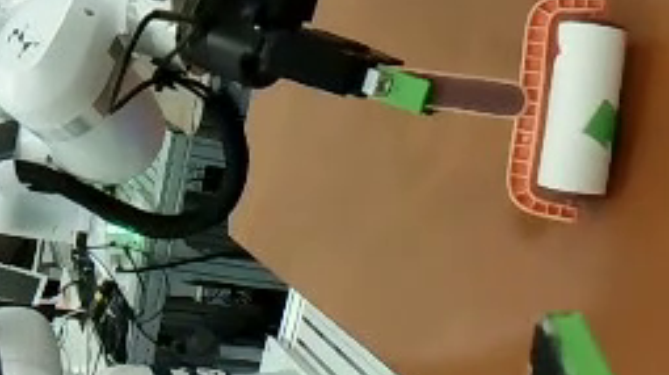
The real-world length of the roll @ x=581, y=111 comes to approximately 10.4 centimetres.
